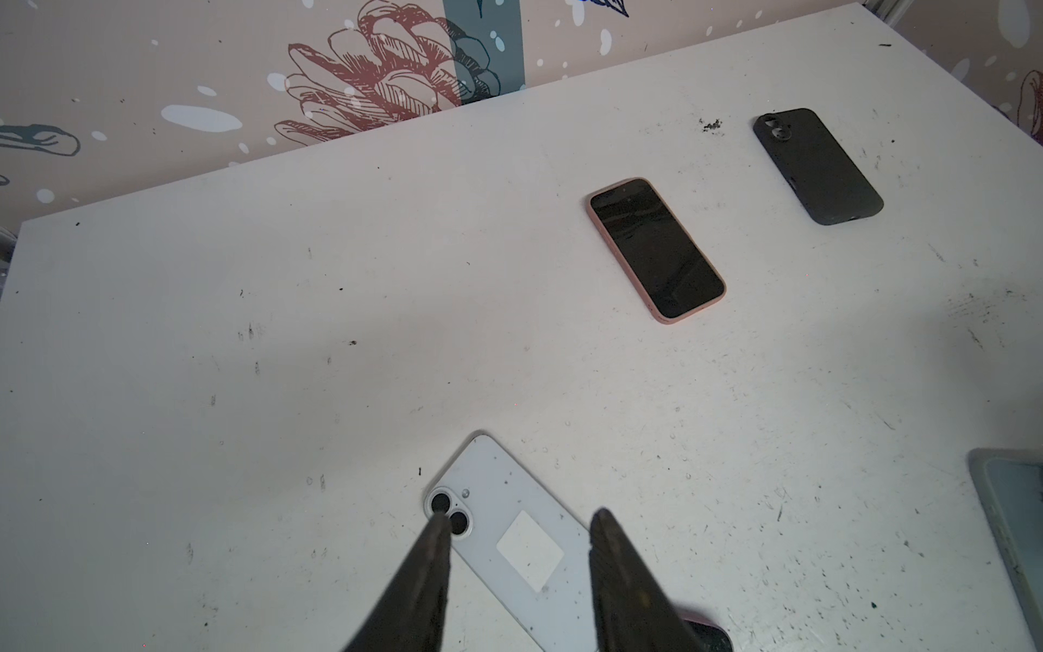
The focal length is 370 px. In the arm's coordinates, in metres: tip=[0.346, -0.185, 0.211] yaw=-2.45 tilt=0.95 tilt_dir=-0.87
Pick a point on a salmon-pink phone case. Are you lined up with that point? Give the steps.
Salmon-pink phone case: pixel (660, 318)
Going straight down, the gripper lands at: (519, 526)
Offset right in the picture ≈ 0.130 m
Offset up in the picture ≈ 0.154 m
Picture right, in the arm's axes = (cos(yaw), sin(yaw)) = (cos(-2.45), sin(-2.45)) = (-0.770, -0.638)
Picture up, in the arm's axes = (-sin(yaw), cos(yaw)) = (0.638, -0.770)
Move = offset right × picture right + offset up × picture up = 0.130 × (-0.770, -0.638) + 0.154 × (0.638, -0.770) = (-0.002, -0.202) m
Goal = tip + move = (0.346, -0.185) + (-0.002, -0.202) = (0.344, -0.387) m
Distance to move = √((-0.002)² + (-0.202)²) = 0.202 m
Lined up (within 0.02 m)? 0.202 ≥ 0.02, so no
